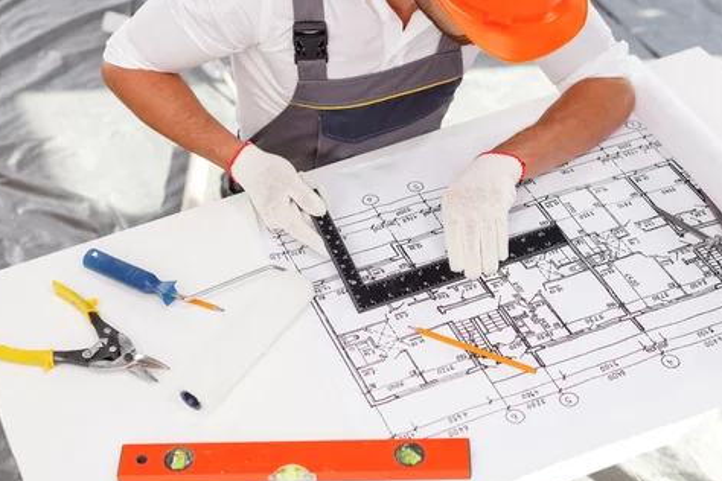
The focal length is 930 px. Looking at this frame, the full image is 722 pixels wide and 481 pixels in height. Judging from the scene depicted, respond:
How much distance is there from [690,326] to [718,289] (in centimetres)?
13

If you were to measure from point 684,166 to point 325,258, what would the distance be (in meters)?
0.85

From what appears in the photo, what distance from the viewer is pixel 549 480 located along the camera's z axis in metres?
1.96

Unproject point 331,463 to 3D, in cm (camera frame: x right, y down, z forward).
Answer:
(-5, 37, 152)

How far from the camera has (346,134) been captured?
2.32 metres

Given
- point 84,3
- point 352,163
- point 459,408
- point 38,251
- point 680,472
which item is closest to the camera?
point 459,408

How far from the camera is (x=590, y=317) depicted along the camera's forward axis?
1768mm

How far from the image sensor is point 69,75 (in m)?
3.71

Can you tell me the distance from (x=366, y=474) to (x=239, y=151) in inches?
33.4

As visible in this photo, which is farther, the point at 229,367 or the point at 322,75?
the point at 322,75

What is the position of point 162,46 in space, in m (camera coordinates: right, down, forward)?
(-0.44, -0.43, 2.06)

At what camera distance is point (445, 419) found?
1601mm

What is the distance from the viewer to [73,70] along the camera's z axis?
372cm

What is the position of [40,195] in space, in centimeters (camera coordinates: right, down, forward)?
(-115, -16, 332)

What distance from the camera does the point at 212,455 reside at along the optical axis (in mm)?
1529

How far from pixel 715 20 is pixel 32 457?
3389mm

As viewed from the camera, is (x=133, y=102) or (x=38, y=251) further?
(x=38, y=251)

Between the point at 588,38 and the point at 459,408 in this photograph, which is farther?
the point at 588,38

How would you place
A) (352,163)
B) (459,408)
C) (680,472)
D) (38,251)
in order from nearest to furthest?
(459,408), (352,163), (680,472), (38,251)

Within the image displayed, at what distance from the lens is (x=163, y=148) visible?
11.4 ft

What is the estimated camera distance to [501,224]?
1883mm

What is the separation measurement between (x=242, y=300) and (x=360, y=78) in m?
0.64

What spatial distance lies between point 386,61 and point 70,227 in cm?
157
